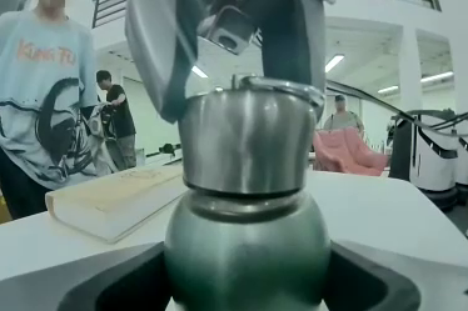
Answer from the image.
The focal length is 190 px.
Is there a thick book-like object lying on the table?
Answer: Yes, a thick book-like object is lying on the table.
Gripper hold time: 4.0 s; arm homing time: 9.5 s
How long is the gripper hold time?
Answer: The gripper hold time is 4.0 s.
How wide is the lid at 250,129 from the gripper's point of view in cm?
Answer: 5.3 cm.
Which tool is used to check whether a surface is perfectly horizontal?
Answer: A spirit level
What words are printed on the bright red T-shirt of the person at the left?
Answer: The T-shirt is light blue, not red.
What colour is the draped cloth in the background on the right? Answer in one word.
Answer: Pink
